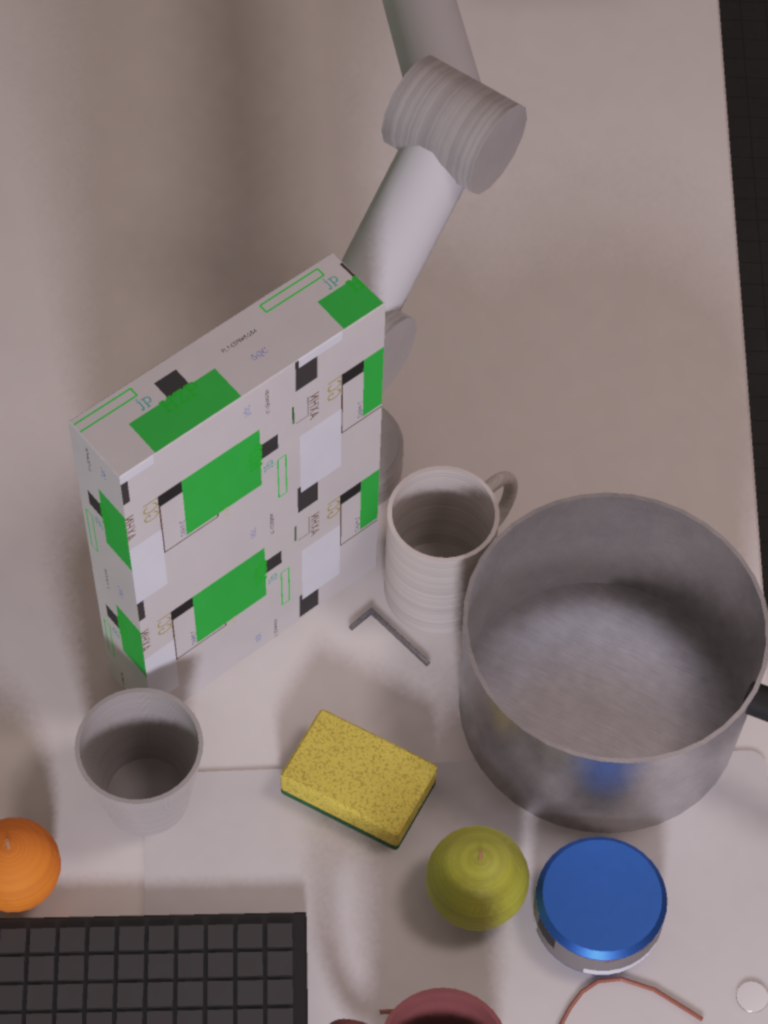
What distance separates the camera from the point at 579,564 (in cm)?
166.5

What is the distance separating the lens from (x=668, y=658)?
5.435 feet

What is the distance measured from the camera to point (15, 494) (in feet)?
5.649

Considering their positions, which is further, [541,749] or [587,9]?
[587,9]

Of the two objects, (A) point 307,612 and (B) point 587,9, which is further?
(B) point 587,9

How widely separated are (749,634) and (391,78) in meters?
0.605

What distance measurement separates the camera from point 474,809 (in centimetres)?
159.8

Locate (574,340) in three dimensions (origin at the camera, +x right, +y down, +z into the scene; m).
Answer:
(0.144, -0.130, 1.804)

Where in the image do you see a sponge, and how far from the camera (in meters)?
[358,779], 1.577 meters

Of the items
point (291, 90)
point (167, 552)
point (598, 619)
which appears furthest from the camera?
point (291, 90)

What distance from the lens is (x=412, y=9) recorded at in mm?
1605

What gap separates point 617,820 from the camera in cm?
157.3

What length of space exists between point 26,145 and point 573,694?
25.19 inches

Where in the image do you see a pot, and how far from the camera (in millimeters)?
[610,660], 1655 millimeters

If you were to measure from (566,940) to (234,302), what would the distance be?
1.887 ft

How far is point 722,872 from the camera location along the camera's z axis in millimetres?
1578

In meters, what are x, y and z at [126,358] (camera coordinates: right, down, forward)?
(-0.193, -0.115, 1.786)

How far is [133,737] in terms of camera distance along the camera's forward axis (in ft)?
5.209

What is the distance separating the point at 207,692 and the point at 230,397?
0.318 meters
